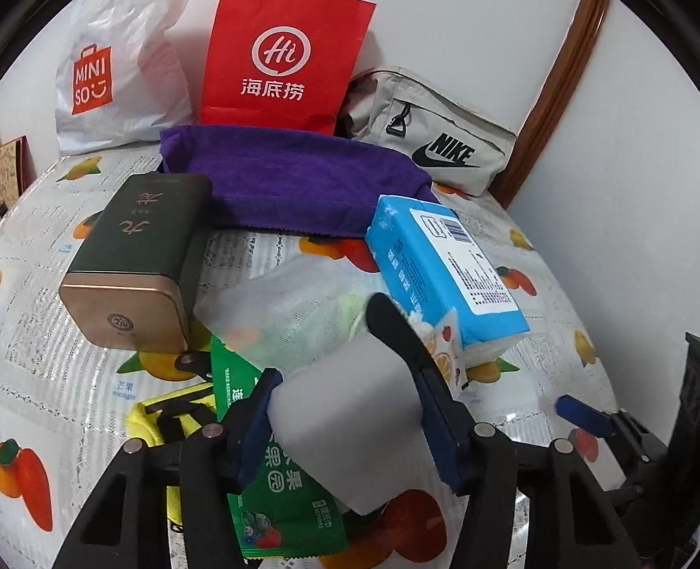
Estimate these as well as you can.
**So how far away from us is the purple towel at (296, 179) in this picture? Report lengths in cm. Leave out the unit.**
33.6

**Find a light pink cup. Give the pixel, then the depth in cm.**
can't see any light pink cup

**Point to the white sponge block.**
(352, 411)

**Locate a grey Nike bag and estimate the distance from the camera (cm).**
(435, 137), 43.0 cm

